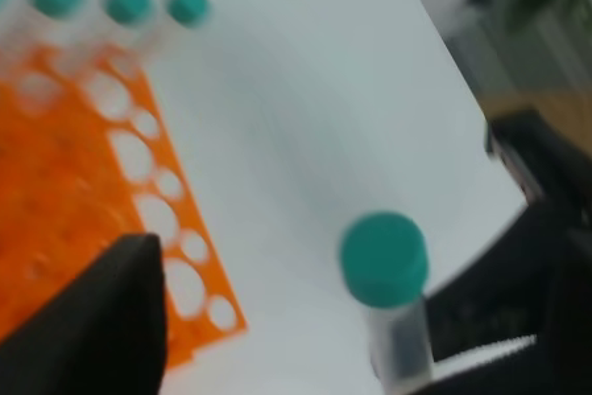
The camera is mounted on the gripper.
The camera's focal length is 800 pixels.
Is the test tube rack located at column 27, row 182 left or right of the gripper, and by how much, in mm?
Probably 147 mm left.
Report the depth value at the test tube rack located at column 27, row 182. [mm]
Depth: 379 mm.
